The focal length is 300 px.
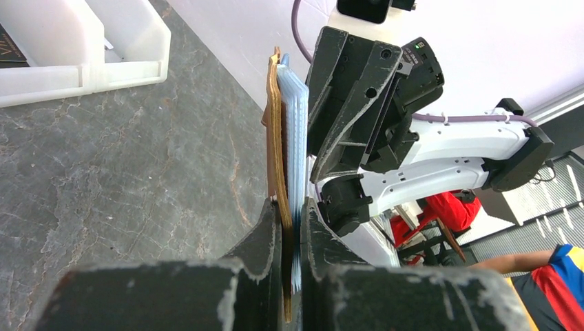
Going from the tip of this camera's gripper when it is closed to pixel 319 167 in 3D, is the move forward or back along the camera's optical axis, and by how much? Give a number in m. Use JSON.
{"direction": "forward", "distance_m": 0.034}

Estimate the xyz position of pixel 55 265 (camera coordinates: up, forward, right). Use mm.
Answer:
(-77, 231, -189)

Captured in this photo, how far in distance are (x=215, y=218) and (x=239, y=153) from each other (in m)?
0.163

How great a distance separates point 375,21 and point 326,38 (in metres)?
0.047

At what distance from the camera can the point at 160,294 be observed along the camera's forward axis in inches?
1.25

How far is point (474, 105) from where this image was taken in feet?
2.377

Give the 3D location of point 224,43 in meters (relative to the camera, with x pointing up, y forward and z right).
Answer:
(0.279, 0.672, -0.165)

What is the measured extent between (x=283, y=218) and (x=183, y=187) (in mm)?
305

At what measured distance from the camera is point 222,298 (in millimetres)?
32

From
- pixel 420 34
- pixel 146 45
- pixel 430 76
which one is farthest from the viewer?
pixel 420 34

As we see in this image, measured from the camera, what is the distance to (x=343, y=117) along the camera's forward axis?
7.97 inches

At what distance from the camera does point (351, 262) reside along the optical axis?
0.072 m

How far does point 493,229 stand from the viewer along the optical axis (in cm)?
387.7

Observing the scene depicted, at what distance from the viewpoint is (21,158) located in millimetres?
247

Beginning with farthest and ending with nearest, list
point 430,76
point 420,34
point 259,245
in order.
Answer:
point 420,34 > point 430,76 > point 259,245

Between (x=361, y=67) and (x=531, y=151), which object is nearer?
(x=361, y=67)

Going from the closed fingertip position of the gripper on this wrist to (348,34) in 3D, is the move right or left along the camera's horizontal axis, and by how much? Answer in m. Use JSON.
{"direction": "right", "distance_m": 0.042}

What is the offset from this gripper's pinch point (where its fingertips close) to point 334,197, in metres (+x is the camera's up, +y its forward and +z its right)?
(-0.033, 0.344, 0.064)

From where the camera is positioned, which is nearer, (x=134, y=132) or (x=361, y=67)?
(x=361, y=67)

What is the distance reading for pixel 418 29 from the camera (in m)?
0.632

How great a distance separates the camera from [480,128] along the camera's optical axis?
39.6cm

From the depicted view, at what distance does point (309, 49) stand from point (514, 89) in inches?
19.48

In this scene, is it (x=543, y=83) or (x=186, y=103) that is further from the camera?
(x=543, y=83)

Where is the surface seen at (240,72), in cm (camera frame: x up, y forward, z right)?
(22.3, 70.6, -13.4)

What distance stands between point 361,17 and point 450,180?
0.328m

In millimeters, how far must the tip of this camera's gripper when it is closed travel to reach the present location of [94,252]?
214

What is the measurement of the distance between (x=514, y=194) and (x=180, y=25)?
1.127 m
